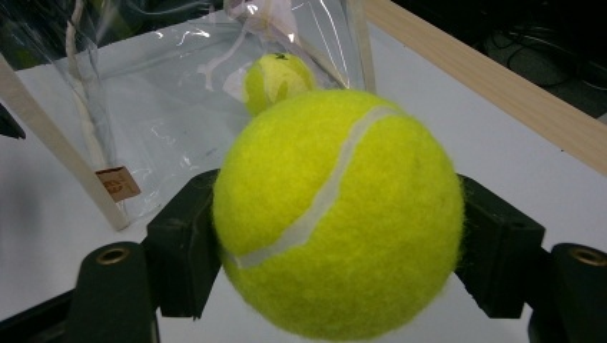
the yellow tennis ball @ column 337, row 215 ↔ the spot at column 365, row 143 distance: 15 millimetres
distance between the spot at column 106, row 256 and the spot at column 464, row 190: 90 millimetres
